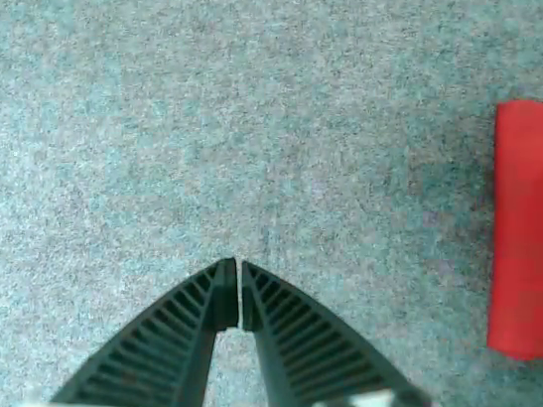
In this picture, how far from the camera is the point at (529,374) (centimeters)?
26.7
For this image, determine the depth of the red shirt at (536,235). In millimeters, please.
263
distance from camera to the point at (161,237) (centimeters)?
32.3
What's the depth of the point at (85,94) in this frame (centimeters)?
35.4
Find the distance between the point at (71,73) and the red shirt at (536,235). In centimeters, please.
35.1
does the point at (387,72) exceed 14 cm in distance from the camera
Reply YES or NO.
YES
